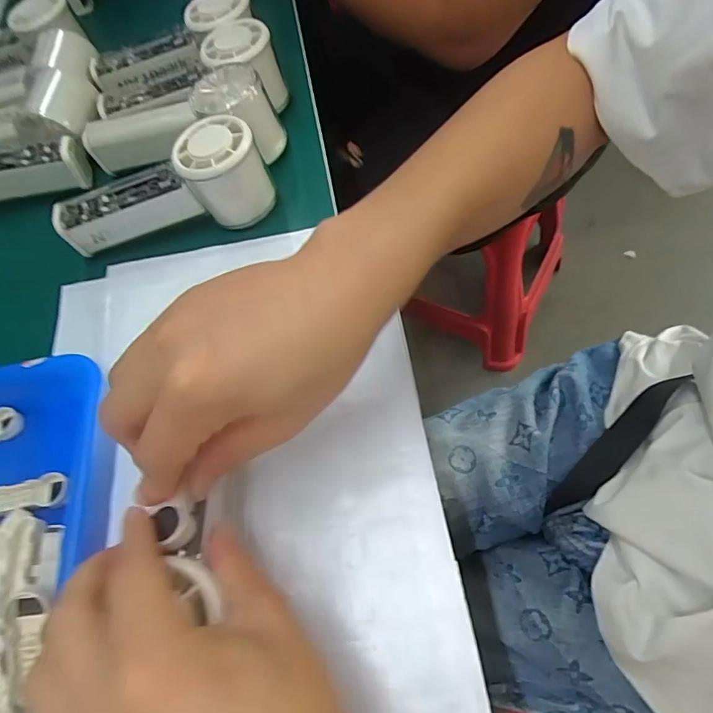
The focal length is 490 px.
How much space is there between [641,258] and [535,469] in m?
0.99

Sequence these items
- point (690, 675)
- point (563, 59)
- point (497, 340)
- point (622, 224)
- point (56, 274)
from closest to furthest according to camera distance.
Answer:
point (563, 59) → point (690, 675) → point (56, 274) → point (497, 340) → point (622, 224)

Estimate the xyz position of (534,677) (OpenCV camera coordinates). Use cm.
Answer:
(13.5, 24.4, 37.6)

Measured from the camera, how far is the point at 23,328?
42.8 cm

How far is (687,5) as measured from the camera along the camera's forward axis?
22.1 centimetres

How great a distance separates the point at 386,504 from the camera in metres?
0.26

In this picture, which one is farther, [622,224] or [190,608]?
[622,224]

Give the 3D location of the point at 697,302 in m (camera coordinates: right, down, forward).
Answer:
(0.806, -0.127, 1.169)

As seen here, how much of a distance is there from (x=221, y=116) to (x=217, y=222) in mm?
72

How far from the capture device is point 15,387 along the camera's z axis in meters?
0.31

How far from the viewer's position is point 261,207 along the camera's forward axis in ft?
1.23

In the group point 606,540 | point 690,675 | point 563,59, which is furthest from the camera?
point 606,540

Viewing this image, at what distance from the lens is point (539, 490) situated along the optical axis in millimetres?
371

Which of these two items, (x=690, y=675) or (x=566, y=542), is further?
(x=566, y=542)

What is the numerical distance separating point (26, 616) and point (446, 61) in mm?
537

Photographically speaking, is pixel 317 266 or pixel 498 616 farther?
pixel 498 616

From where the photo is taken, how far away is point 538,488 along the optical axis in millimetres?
371

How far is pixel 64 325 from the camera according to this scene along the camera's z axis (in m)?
0.35

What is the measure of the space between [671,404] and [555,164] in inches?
8.00

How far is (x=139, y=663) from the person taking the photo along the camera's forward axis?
0.495 ft

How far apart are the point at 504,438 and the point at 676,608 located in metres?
0.15

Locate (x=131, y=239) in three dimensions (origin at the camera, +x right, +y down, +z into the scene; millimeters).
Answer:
(-169, -88, 372)

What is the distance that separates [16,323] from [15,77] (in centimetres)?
23.1
